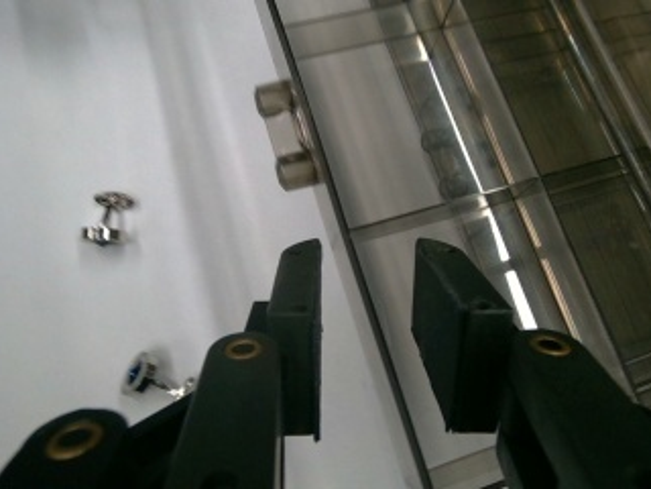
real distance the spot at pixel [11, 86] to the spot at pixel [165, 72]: 72 mm.
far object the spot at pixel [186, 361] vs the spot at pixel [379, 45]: The spot at pixel [379, 45].
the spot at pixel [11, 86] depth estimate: 215 mm.
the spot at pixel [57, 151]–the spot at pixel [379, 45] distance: 175 mm.
